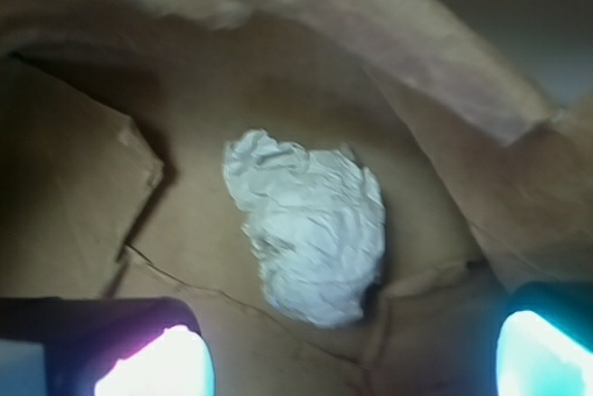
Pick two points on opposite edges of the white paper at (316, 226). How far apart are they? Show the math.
Physical size: about 5.5 cm
Opposite edges: (287, 142), (349, 323)
Apparent size = sqrt((349 - 287)^2 + (323 - 142)^2) = 191 px
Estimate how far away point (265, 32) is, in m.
0.147
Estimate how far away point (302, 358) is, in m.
0.140
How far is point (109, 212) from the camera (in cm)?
15.2
